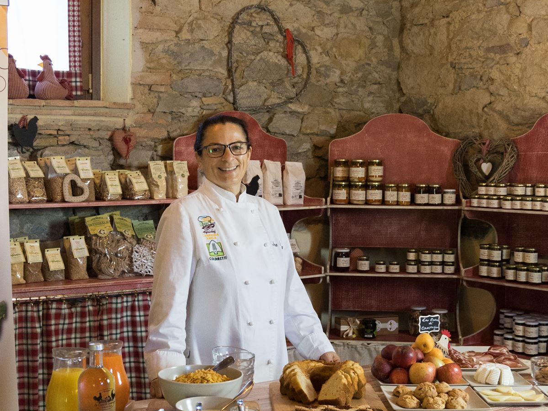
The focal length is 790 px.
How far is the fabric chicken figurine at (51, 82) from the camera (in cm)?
456.6
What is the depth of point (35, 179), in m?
4.16
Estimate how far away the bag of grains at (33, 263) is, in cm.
411.3
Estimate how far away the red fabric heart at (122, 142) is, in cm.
462.9
